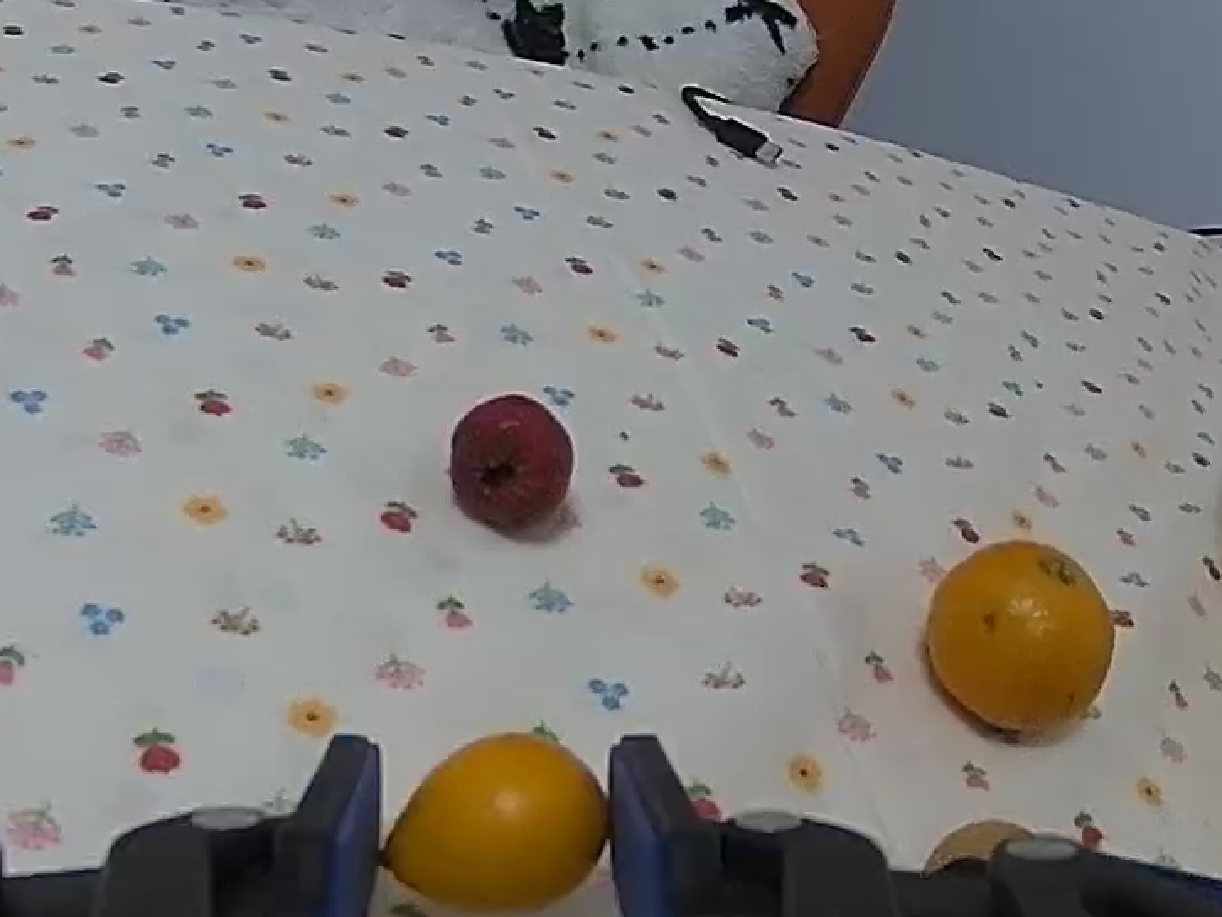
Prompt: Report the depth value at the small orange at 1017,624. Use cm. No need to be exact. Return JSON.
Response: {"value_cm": 23}

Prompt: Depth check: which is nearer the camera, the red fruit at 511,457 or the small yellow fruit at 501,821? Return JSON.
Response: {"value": "small yellow fruit"}

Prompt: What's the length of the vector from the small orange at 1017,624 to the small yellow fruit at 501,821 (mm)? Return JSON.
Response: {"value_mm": 131}

